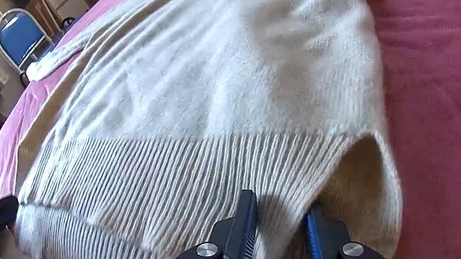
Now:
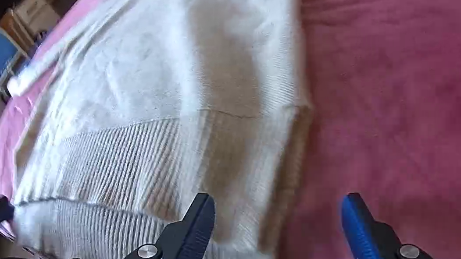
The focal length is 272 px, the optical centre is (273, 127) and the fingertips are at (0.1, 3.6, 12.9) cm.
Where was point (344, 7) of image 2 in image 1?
[421, 26]
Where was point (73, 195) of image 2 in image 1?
[75, 209]
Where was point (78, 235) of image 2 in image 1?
[82, 257]
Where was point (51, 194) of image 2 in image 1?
[51, 202]
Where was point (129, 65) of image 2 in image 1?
[154, 65]
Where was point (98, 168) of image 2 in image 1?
[101, 184]
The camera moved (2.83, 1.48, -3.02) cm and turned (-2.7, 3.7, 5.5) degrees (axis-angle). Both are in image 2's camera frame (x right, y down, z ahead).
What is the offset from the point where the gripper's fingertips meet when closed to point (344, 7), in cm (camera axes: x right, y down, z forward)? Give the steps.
Match in image 1: (421, 26)
Lens distortion: too large to triangulate
Depth ≈ 21.7 cm
Right of the camera ≈ 6.2 cm
Down from the camera ≈ -10.7 cm
Offset = (right, down, depth) - fingertips = (6.2, -10.7, 21.7) - (0.1, 3.6, 12.9) = (6.1, -14.3, 8.8) cm
Between the fingers? no
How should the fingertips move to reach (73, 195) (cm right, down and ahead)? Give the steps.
Match in image 1: (75, 209)
Lens distortion: too large to triangulate
Depth ≈ 20.0 cm
Right of the camera ≈ -19.0 cm
Down from the camera ≈ 6.4 cm
Offset = (right, down, depth) - fingertips = (-19.0, 6.4, 20.0) - (0.1, 3.6, 12.9) = (-19.1, 2.8, 7.1) cm
Between the fingers? no
